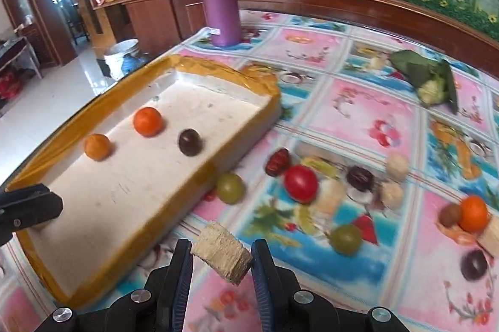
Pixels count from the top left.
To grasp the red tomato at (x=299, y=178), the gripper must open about 3 centimetres.
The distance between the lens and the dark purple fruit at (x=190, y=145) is 26 centimetres.
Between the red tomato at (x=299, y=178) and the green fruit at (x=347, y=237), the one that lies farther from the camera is the red tomato.
